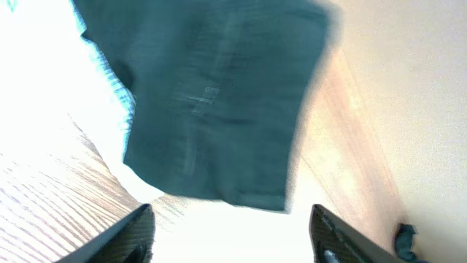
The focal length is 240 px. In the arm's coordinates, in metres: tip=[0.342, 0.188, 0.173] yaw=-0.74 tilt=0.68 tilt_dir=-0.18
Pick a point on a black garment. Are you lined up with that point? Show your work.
Black garment: pixel (222, 115)
Going straight down, the gripper lands at: (132, 145)
Error right in the picture ≈ 0.043 m
Error up in the picture ≈ 0.036 m
Picture right, in the arm's axes = (cos(yaw), sin(yaw)) = (cos(-0.74), sin(-0.74)) = (0.738, -0.674)
Picture up, in the arm's axes = (-sin(yaw), cos(yaw)) = (0.674, 0.738)
Move = error right * picture right + error up * picture up = 0.043 * (0.738, -0.674) + 0.036 * (0.674, 0.738) = (0.056, -0.002) m
New position = tip + move = (0.342, 0.188) + (0.056, -0.002) = (0.398, 0.186) m
Length of the move = sqrt(0.056^2 + (-0.002)^2) = 0.056 m
Lined up (within 0.02 m)? 0.056 >= 0.02, so no
